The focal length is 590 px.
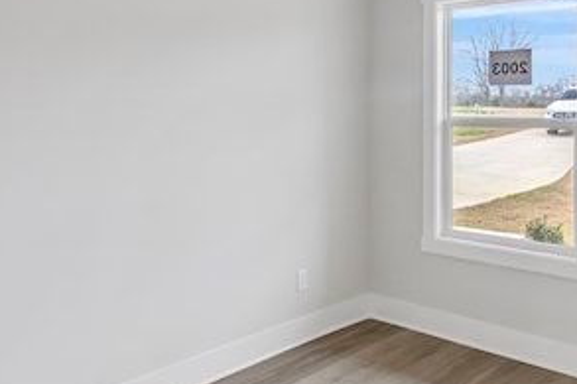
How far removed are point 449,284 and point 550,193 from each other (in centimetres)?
88

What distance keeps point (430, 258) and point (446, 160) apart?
65cm

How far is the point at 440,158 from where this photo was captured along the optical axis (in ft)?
12.4

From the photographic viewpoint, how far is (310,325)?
3.85 metres

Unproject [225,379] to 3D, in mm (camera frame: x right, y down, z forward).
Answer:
(-310, 967, 3358)

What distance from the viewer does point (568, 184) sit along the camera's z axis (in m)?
3.21

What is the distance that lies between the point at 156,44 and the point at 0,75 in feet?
2.35

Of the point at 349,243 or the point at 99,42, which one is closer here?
the point at 99,42

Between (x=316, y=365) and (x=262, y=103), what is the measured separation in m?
1.51

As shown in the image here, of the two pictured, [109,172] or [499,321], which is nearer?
[109,172]

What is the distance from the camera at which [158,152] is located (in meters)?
3.00

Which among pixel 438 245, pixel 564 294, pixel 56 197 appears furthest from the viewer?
pixel 438 245

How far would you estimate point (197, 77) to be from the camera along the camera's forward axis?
3112mm

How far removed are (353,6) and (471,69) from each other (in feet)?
3.03

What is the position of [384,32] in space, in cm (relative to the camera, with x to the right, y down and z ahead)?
(68, -111, 393)

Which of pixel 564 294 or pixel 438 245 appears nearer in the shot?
pixel 564 294

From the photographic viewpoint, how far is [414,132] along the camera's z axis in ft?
12.6

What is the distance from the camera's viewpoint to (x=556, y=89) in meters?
3.21

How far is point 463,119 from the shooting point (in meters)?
3.69

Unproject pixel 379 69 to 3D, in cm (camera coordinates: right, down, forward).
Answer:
(64, -86, 401)

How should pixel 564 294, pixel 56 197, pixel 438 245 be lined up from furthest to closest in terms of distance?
pixel 438 245, pixel 564 294, pixel 56 197

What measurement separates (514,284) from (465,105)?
1146mm

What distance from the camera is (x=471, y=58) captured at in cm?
361
